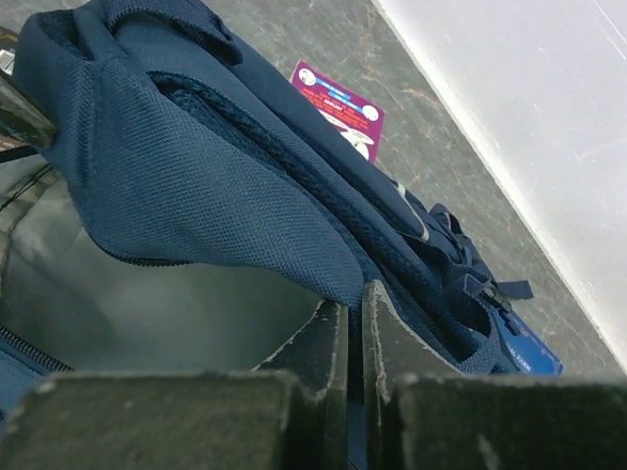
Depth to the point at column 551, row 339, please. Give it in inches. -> 22.9 in.
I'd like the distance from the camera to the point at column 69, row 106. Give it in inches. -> 5.5 in.
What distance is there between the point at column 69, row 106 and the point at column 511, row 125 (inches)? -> 25.1 in.
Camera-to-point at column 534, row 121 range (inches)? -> 24.4 in.
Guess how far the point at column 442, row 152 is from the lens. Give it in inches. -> 25.6 in.
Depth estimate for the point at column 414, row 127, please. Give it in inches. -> 25.5 in.
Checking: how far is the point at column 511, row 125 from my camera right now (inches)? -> 25.6 in.
